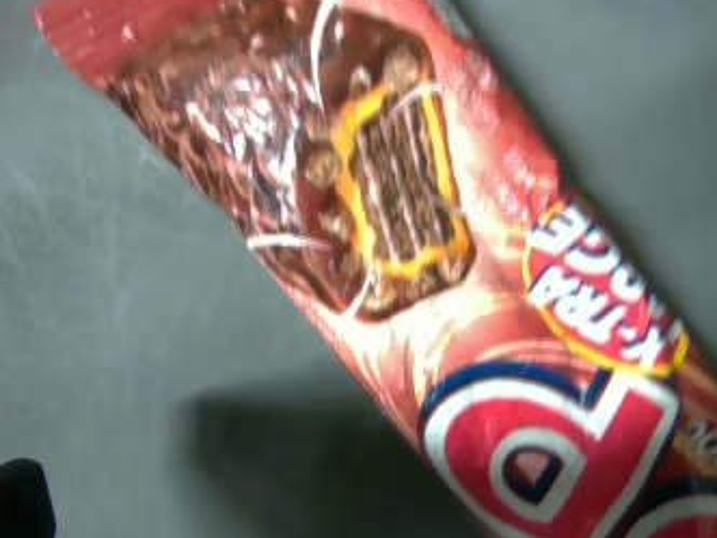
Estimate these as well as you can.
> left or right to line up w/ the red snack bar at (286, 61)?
Left
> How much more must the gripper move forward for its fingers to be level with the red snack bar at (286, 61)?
Approximately 1.0 in
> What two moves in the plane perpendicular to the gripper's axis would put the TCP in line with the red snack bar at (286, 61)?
Left by 0.5 in; up by 2.1 in
